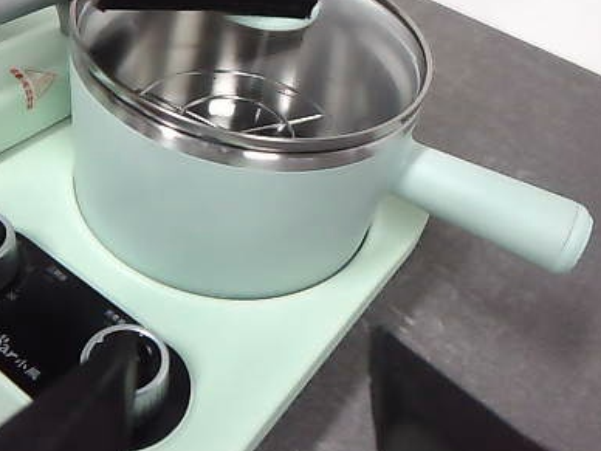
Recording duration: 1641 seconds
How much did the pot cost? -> Can't tell from the photo.
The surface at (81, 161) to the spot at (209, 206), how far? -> 7.4cm.
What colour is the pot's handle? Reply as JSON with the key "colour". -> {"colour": "mint green"}
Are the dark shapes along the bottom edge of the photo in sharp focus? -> No, they look blurry.
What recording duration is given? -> The recording duration given is 1641 seconds.
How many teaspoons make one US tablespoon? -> 3 teaspoons
